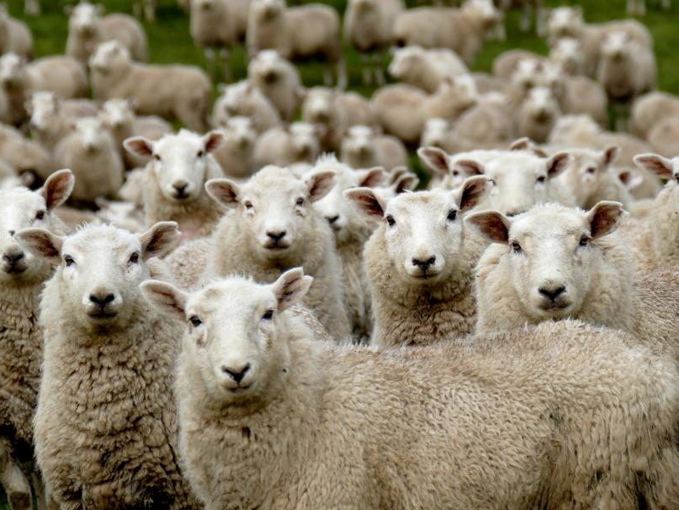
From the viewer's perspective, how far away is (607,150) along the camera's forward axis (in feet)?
30.3

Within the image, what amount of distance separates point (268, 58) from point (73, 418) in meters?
12.7

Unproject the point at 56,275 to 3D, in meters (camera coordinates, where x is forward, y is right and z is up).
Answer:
(5.70, -1.29, -0.09)

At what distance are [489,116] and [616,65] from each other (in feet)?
13.3

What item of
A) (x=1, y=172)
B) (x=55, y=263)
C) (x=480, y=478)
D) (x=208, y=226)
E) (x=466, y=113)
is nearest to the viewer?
(x=480, y=478)

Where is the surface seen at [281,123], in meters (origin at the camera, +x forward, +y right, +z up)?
(17.27, -0.80, 1.81)

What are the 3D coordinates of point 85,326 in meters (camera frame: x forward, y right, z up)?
(5.51, -1.12, -0.32)

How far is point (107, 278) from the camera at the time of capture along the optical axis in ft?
17.7

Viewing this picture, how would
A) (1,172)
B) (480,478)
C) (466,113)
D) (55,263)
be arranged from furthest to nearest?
(466,113), (1,172), (55,263), (480,478)

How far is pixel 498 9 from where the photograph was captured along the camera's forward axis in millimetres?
22722

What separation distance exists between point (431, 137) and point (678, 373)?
981 cm

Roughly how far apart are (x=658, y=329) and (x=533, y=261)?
757 mm

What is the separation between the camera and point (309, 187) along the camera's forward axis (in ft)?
23.3

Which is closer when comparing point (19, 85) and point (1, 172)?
point (1, 172)

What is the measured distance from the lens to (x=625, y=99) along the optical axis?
18.8 m

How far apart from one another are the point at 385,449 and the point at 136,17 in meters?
19.0

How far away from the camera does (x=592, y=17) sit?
77.1 ft

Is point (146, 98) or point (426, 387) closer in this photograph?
point (426, 387)

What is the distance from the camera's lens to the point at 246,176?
14.6m

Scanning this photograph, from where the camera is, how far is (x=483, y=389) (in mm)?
4995

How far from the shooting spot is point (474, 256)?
6.67 m

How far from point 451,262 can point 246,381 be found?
1.93 metres

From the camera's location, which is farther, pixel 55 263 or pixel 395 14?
pixel 395 14
